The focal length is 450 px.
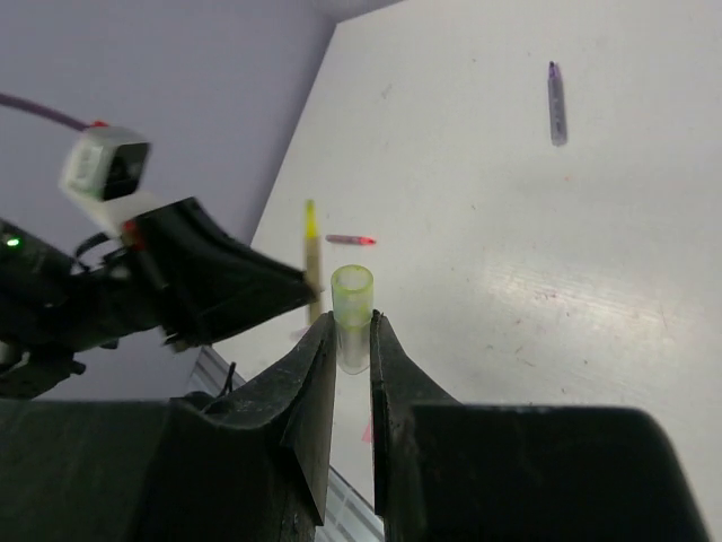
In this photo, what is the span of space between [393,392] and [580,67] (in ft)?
1.64

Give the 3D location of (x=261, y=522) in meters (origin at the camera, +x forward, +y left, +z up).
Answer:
(0.060, 0.015, -0.035)

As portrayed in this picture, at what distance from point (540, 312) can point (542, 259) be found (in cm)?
5.3

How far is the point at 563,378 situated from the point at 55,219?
2.456ft

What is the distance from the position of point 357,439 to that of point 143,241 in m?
0.36

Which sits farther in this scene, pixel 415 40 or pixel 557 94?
pixel 415 40

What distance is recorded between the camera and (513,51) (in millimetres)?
536

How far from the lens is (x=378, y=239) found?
2.014 feet

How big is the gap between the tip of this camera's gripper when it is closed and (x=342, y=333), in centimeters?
0.8

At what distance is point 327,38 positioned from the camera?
3.036ft

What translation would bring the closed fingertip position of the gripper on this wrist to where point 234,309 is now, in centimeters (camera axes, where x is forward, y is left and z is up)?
(16.2, 9.0, -1.1)

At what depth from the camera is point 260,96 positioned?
0.86 meters

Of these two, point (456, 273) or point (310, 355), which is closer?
point (310, 355)

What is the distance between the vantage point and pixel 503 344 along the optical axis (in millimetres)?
436

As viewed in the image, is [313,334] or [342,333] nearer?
[313,334]

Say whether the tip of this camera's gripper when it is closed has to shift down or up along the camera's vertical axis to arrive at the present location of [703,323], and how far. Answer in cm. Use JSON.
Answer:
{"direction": "down", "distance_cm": 2.3}

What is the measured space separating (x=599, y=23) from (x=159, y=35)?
2.176 ft

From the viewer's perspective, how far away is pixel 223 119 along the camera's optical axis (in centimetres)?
82.4

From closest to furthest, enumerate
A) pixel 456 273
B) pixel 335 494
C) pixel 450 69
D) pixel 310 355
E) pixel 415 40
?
pixel 310 355
pixel 456 273
pixel 335 494
pixel 450 69
pixel 415 40

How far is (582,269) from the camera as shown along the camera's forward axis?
0.40 meters

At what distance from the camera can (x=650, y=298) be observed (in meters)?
0.36

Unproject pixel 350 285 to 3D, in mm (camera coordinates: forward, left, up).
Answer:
(133, 6, -5)

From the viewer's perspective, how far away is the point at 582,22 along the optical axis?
477mm

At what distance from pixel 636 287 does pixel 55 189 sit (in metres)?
0.79

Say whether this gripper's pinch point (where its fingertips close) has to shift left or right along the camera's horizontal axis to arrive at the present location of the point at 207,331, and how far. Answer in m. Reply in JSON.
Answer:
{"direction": "left", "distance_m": 0.108}

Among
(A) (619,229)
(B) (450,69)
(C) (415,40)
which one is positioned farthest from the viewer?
(C) (415,40)

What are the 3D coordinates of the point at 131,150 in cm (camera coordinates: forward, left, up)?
(29.0, 15.8, 7.8)
